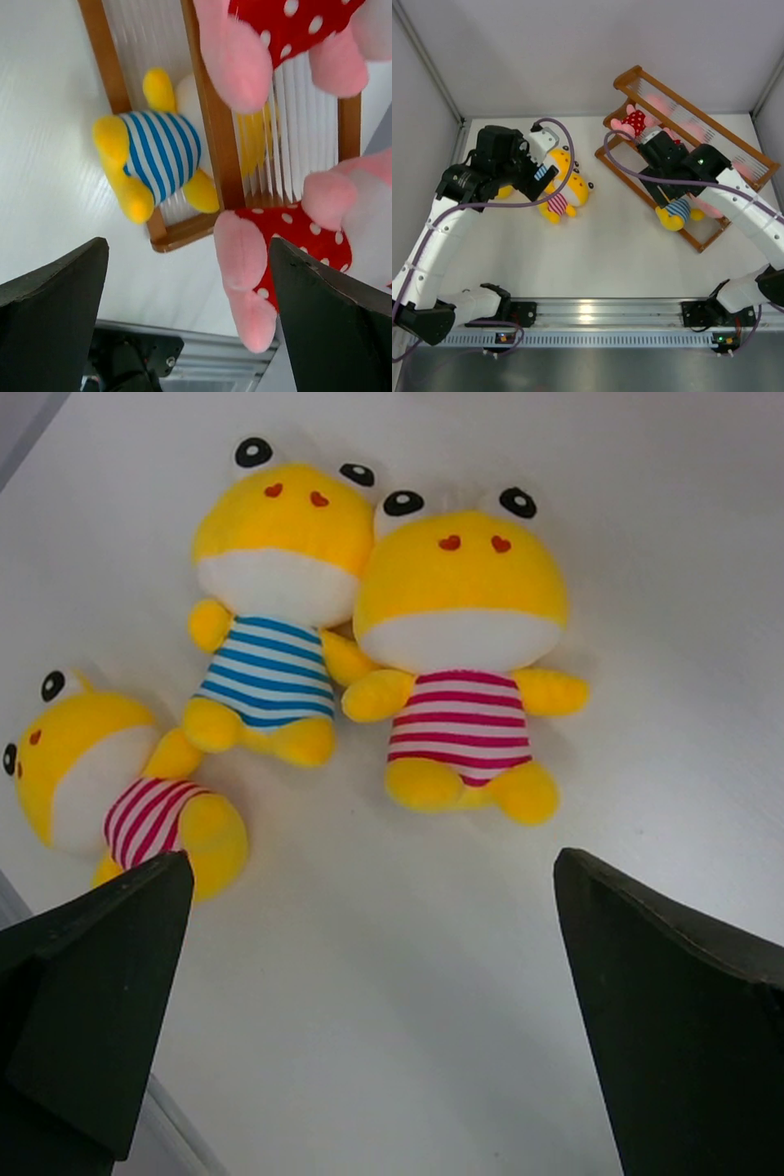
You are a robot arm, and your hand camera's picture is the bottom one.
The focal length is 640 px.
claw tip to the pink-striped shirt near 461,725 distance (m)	0.22
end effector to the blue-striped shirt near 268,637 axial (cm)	24
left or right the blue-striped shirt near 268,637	left
